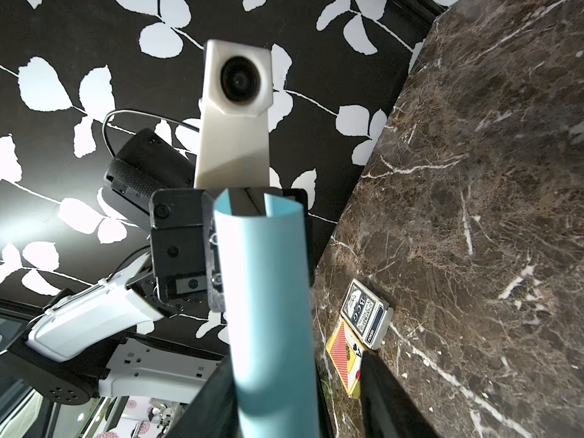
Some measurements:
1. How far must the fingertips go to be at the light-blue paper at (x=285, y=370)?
1.2 inches.
